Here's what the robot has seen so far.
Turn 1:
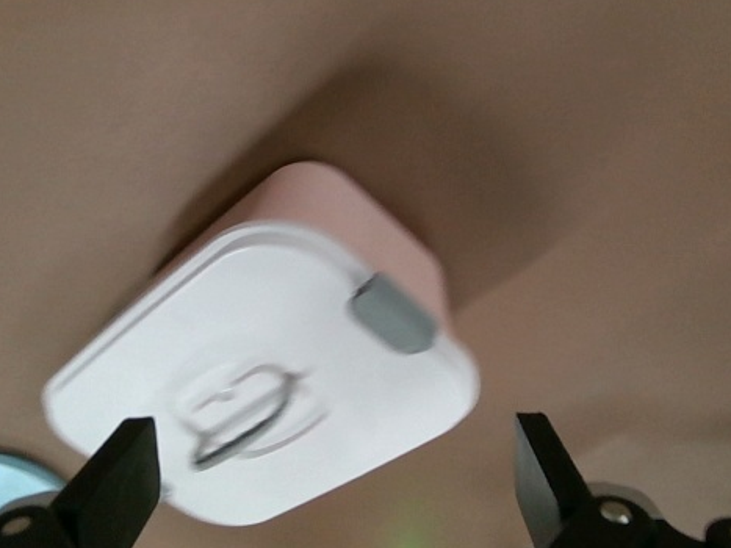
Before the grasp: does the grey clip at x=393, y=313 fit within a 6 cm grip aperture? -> yes
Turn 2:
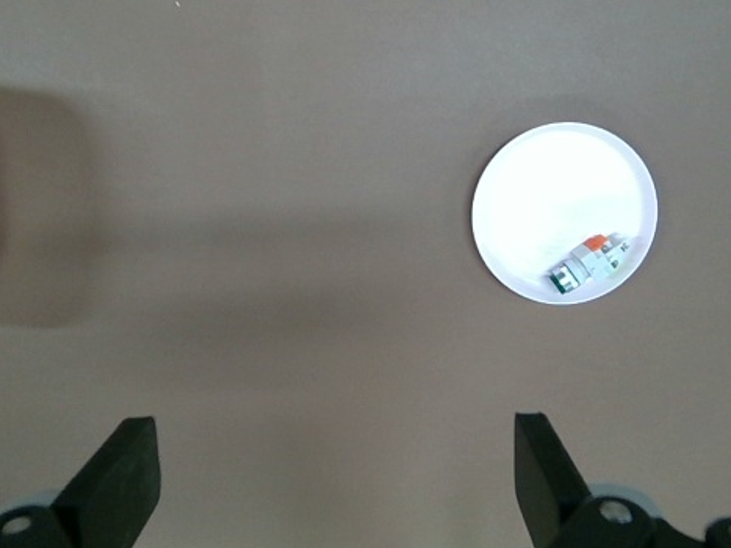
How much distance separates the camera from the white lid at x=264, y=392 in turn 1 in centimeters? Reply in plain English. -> The white lid at x=264, y=392 in turn 1 appears at a camera distance of 46.0 cm.
